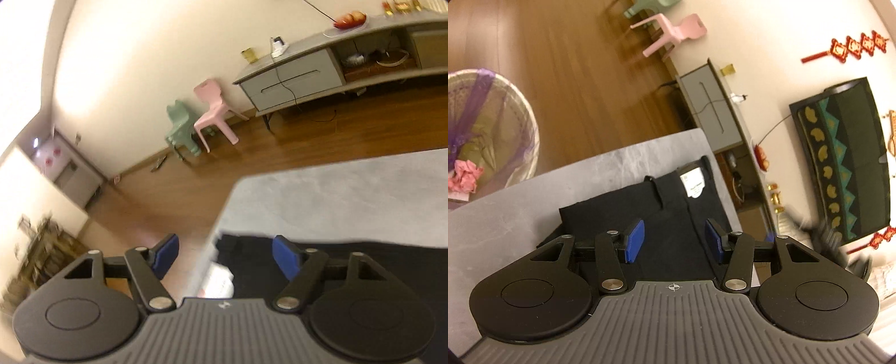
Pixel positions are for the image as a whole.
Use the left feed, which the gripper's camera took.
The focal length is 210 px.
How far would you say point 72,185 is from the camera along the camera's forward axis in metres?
4.072

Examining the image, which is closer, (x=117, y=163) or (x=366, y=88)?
(x=366, y=88)

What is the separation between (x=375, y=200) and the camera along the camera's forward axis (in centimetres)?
24.4

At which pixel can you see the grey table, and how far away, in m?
[352,196], 0.275 m

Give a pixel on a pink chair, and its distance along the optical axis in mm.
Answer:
(215, 109), 1859 mm

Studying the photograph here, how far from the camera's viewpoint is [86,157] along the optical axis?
445.2 centimetres

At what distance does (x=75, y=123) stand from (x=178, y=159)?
2710 millimetres

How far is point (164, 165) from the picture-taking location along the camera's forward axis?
2.635m

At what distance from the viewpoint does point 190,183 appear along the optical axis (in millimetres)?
1804

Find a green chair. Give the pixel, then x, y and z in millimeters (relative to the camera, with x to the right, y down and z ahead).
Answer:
[179, 125], at (-455, -574, 2143)

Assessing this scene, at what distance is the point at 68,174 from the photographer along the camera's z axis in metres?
4.037

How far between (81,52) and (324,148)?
2.899 meters

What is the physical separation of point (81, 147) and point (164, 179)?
3.354 meters

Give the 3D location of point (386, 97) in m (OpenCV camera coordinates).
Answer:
(0.985, -0.531, 0.970)

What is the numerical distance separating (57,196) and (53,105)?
5.961 feet

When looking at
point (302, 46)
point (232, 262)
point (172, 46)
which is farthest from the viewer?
point (172, 46)

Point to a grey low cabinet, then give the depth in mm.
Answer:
(309,72), 1059 mm

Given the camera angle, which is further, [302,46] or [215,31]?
[215,31]

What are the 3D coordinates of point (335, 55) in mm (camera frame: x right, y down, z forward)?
(620, -719, 949)

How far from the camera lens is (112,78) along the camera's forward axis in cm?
217.6

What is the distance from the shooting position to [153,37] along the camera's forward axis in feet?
5.268
